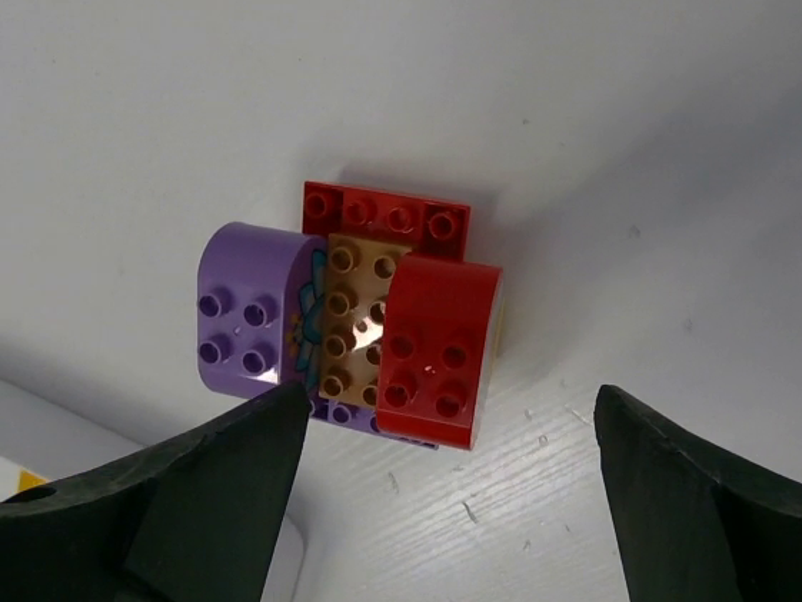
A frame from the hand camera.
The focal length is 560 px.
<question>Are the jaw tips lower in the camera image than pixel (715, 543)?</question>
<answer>No.</answer>
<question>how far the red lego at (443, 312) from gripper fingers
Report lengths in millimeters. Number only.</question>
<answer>31</answer>
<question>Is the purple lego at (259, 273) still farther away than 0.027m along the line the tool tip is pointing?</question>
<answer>Yes.</answer>
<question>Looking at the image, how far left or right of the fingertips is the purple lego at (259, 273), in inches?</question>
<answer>left by 2.4</answer>
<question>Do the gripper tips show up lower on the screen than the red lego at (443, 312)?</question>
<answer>Yes.</answer>
